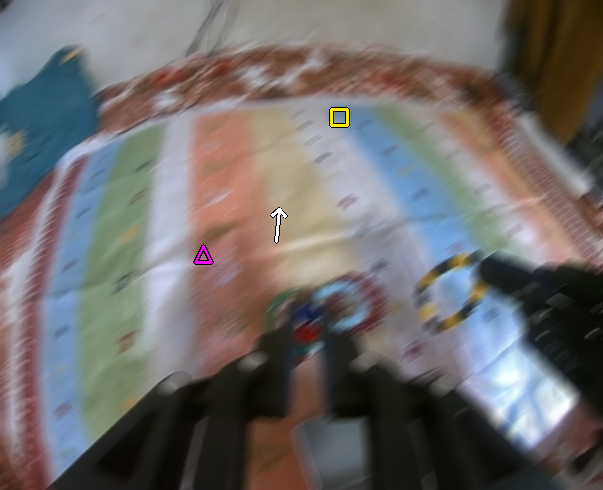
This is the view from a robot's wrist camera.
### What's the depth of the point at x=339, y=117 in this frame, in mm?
Around 540 mm.

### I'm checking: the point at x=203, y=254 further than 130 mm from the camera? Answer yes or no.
Yes.

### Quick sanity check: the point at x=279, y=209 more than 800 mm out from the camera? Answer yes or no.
No.

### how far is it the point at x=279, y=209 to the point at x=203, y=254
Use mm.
Around 124 mm.

